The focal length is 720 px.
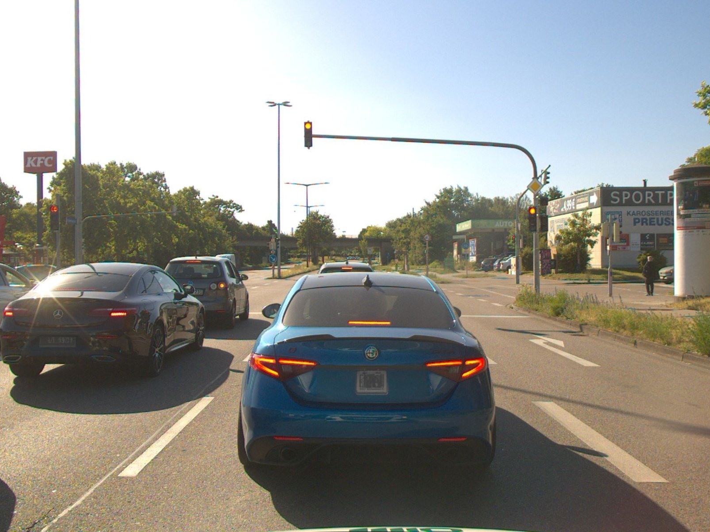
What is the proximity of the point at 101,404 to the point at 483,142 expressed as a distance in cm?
1924

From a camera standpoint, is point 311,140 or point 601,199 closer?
point 311,140

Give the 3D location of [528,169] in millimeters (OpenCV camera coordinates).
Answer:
(6032, -3212, 24794)

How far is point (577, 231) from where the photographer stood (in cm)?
5226

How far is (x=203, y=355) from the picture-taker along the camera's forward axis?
456 inches

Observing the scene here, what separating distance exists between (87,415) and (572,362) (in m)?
7.28

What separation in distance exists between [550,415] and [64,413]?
4.89 m

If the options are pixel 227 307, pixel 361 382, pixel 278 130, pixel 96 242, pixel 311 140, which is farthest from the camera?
pixel 96 242

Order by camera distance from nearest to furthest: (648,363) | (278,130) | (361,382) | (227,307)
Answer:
(361,382) < (648,363) < (227,307) < (278,130)

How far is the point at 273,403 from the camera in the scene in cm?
462

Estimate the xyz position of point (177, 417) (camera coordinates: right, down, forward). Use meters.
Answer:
(-1.73, 1.41, 7.02)

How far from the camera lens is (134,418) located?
275 inches

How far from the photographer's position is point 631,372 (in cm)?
1032

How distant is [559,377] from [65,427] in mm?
6299

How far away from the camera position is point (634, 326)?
1452cm

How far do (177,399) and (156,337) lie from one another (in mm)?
1353

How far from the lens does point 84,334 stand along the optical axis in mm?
8530

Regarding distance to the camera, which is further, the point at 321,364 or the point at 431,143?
the point at 431,143

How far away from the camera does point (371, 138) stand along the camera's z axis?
80.9 ft

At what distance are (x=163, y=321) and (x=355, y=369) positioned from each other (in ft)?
18.5

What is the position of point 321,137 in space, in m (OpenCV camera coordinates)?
(-1.16, -4.21, 24.67)

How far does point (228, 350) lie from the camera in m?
12.2

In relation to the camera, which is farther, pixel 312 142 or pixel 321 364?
pixel 312 142
